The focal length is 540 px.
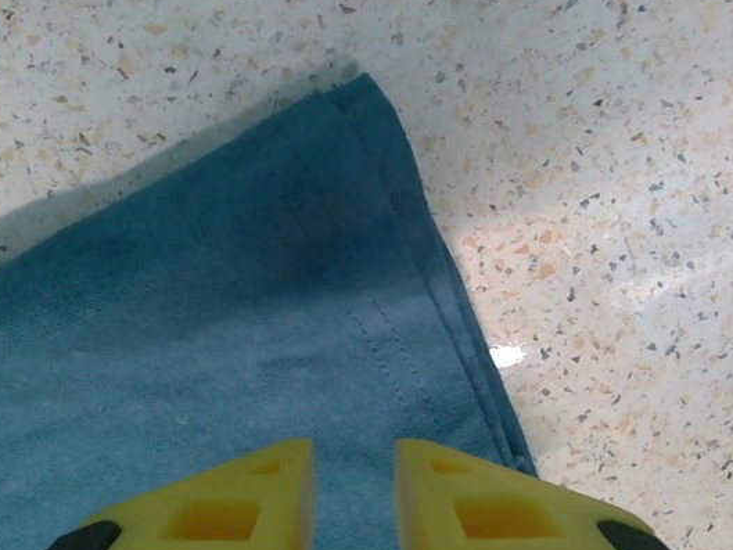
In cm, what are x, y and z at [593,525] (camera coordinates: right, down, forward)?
(2.6, 2.9, 6.3)

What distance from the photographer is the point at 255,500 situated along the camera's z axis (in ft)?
0.230

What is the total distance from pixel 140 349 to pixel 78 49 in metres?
0.067

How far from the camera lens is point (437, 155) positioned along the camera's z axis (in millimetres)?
128

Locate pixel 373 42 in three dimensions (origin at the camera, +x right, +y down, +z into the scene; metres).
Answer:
(0.001, -0.051, 0.118)

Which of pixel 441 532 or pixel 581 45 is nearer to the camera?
pixel 441 532

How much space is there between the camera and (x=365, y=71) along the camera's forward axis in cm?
12.0

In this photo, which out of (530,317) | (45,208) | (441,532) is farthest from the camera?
(530,317)

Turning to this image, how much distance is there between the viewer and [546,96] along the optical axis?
0.418 ft

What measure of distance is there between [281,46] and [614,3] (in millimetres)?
76

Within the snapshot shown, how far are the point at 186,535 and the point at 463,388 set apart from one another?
0.084 metres

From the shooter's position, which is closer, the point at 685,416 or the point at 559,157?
the point at 559,157

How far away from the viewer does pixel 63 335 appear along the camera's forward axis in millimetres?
119

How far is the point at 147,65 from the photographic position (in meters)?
0.113

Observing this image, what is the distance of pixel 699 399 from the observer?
0.518 feet

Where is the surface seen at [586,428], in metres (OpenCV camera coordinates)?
(0.062, 0.043, 0.155)

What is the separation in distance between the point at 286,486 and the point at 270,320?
58mm

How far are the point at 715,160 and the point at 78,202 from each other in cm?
15.4

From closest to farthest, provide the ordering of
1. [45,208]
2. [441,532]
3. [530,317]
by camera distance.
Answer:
1. [441,532]
2. [45,208]
3. [530,317]

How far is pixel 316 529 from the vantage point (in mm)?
145

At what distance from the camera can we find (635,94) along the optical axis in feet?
0.428

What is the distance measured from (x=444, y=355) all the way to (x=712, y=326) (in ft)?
0.256

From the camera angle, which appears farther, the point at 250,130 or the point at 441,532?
the point at 250,130
